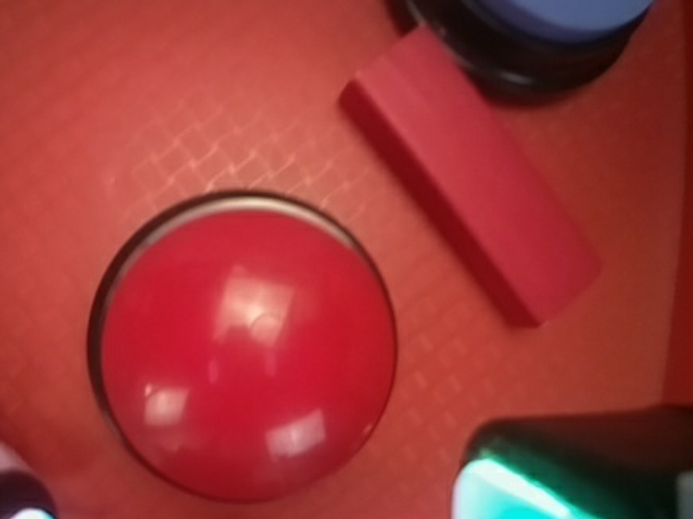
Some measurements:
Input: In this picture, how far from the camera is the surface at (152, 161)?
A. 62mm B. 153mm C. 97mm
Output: B.
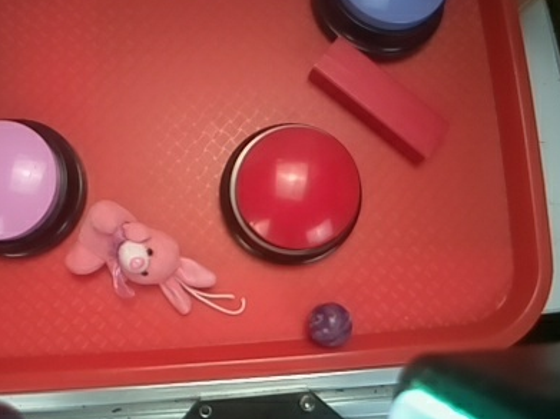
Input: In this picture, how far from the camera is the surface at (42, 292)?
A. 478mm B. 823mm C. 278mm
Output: C.
